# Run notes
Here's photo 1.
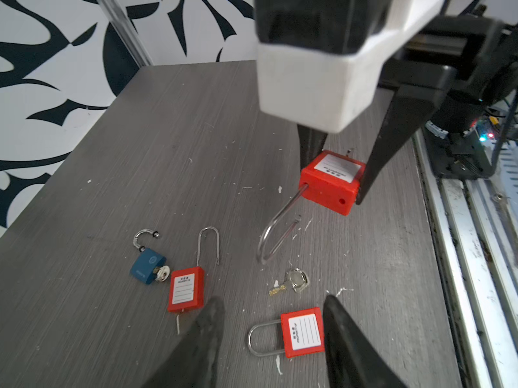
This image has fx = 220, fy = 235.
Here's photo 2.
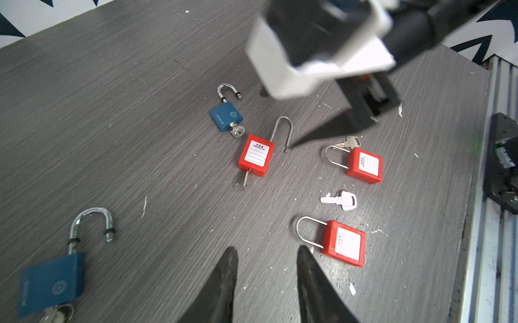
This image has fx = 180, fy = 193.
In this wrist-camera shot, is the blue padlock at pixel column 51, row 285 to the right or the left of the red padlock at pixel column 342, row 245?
Left
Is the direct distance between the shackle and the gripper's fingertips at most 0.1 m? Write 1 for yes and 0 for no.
0
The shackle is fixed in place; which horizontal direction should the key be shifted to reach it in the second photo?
Left
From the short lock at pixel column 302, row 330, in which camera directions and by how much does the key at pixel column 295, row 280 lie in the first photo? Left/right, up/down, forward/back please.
Left 0.002 m, up 0.034 m and forward 0.044 m
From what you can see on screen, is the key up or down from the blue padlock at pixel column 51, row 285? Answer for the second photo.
Up
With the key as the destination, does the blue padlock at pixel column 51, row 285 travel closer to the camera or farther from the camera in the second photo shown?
Farther
